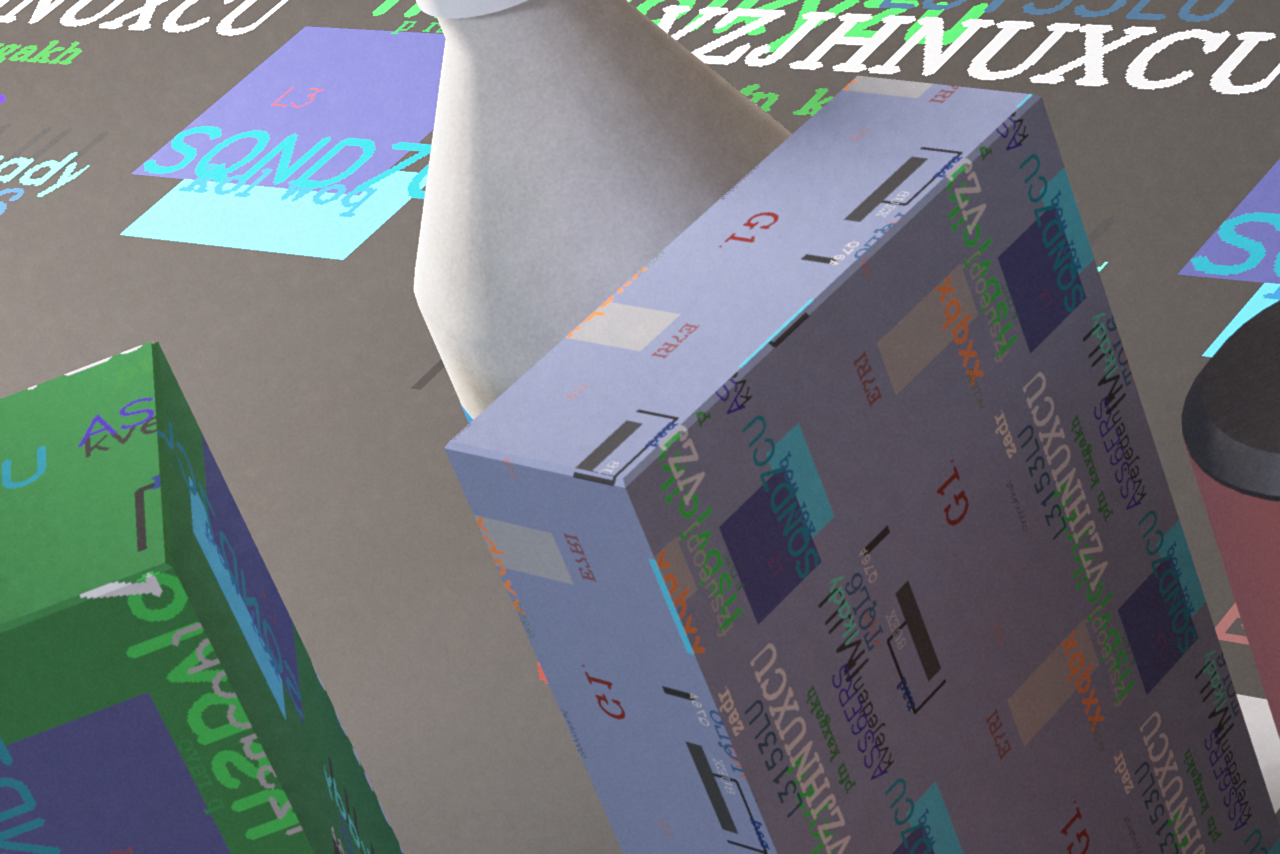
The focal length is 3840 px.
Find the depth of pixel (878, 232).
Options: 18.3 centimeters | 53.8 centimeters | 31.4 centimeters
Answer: 53.8 centimeters
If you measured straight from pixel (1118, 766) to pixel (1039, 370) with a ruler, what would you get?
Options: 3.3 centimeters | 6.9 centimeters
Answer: 6.9 centimeters
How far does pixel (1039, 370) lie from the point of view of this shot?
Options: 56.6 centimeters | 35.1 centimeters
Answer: 56.6 centimeters
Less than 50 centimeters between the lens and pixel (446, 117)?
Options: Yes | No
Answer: No
